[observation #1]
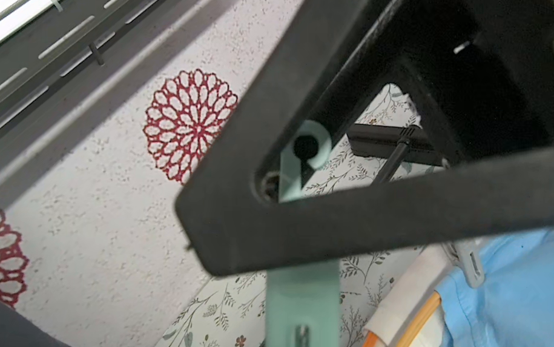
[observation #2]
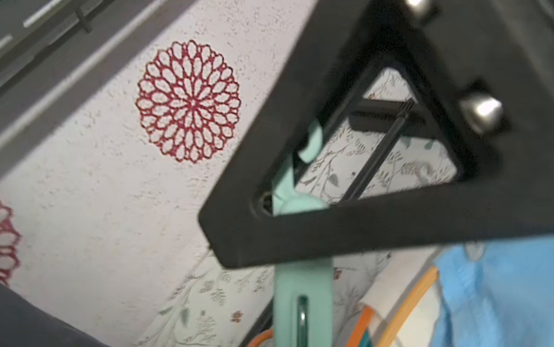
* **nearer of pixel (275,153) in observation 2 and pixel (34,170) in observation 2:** Pixel (275,153) in observation 2
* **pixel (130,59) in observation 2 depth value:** 55.0 centimeters
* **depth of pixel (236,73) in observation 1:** 64.1 centimeters
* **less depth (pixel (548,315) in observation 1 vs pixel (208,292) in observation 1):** Pixel (548,315) in observation 1
